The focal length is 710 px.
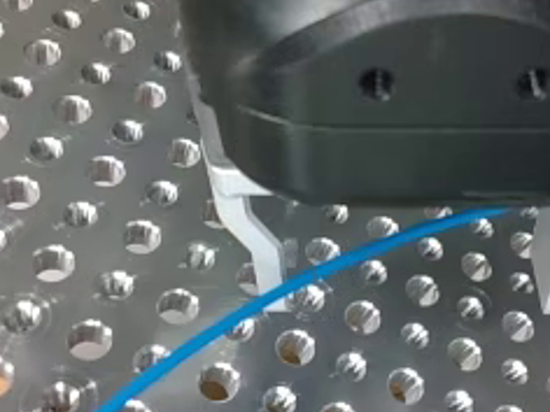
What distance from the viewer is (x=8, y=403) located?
14.5cm

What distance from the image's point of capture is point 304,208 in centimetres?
18.8

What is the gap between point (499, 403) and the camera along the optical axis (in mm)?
168

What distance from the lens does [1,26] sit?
19.9cm

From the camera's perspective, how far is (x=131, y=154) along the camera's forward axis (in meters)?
0.185

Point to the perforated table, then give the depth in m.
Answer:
(40,187), 0.174 m

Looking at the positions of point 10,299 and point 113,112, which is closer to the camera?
point 10,299

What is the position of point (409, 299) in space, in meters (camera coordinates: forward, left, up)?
(0.180, -0.035, -0.024)

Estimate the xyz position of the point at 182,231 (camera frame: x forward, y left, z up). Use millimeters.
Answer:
(176, 22, -6)

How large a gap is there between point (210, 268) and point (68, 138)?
48 mm

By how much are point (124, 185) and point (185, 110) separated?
0.030m

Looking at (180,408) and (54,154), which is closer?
(180,408)

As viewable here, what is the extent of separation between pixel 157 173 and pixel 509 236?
0.100 meters

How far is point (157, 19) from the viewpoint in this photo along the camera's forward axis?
21.4cm

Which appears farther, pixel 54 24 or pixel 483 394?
pixel 54 24

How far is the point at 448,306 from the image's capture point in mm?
181

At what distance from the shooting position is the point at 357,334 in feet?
0.560

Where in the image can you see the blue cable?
[159,371]
